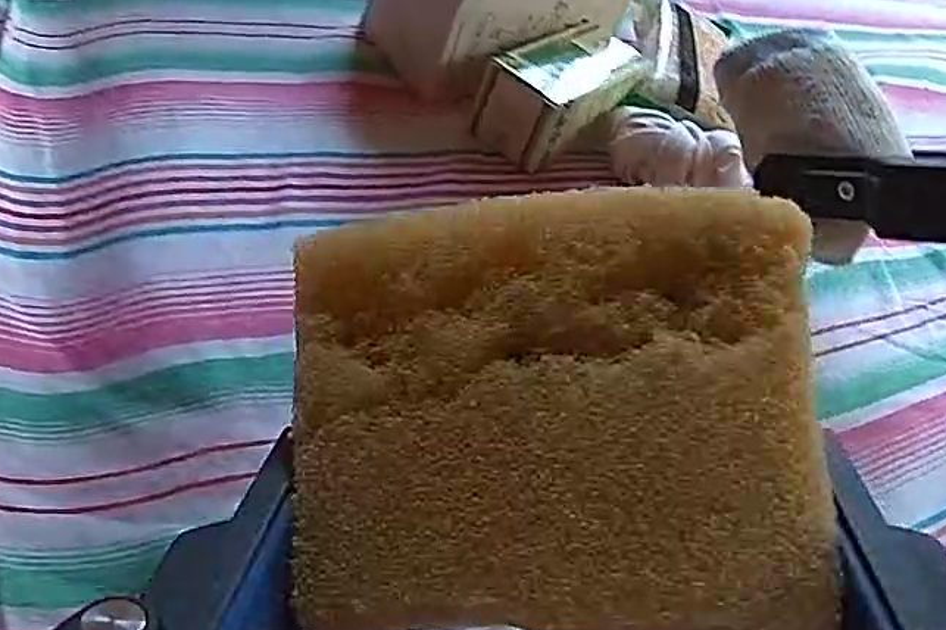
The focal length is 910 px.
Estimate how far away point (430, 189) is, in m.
0.29
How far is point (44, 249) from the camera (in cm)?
21.7
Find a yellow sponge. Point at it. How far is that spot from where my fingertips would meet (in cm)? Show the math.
Where the fingertips would meet: pixel (552, 436), depth ~ 13.1 cm
Yellow sponge: pixel (562, 427), depth ~ 10.7 cm
Forward = object depth - fingertip depth = 10.7 - 13.1 = -2.4 cm
Right of the fingertips ~ 0.1 cm
Down from the fingertips ~ -0.7 cm
Distance = sqrt(forward**2 + right**2 + down**2) = sqrt((-2.4)**2 + 0.1**2 + (-0.7)**2) = 2.5 cm
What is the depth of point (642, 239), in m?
0.12
